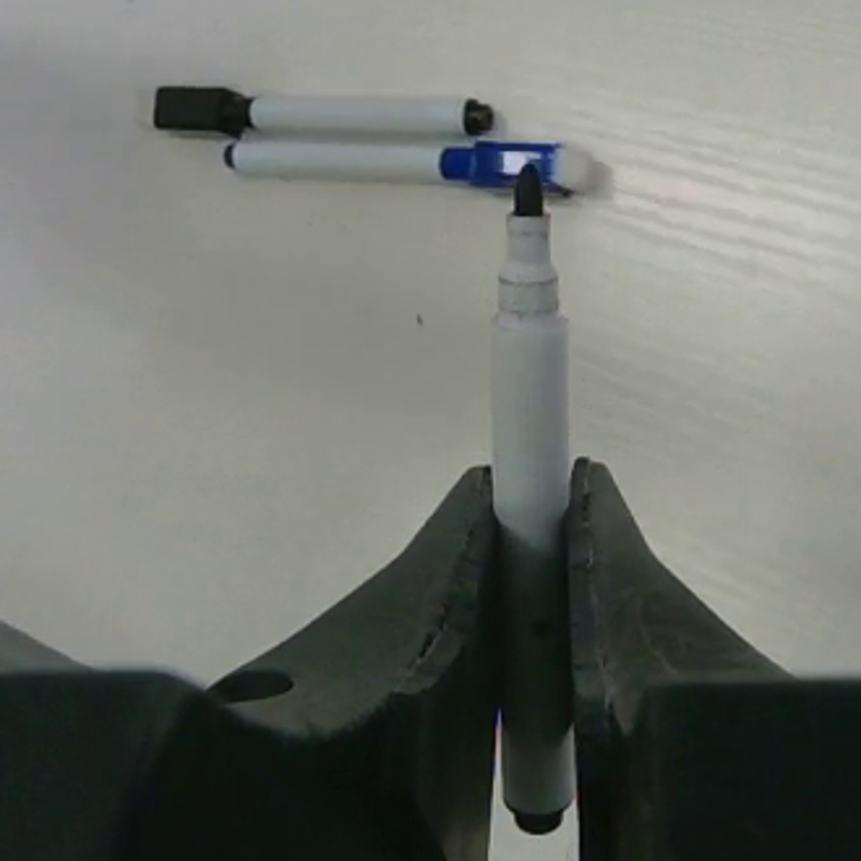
> Where along the depth axis is the white pen at (533, 337), counting from the camera in cm? Return JSON.
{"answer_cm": 11.9}
> What's your best estimate of how long the white pen at (533, 337) is in cm? Return JSON.
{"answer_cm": 8.6}
